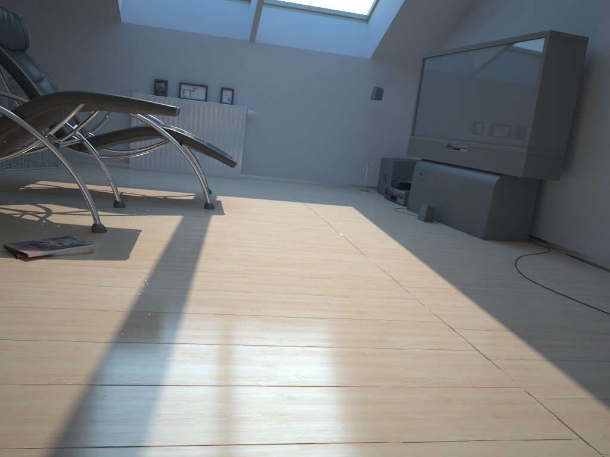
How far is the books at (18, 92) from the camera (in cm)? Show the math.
Endpoints: (10, 75), (24, 98)
Actual size ~ 24.1 cm
Size in the image = sqrt((24 - 10)**2 + (98 - 75)**2) = 27 px
Focal length ~ 530 px
Depth = focal length * actual size / size in the image = 530 * 24.1 / 27 = 473.1 cm
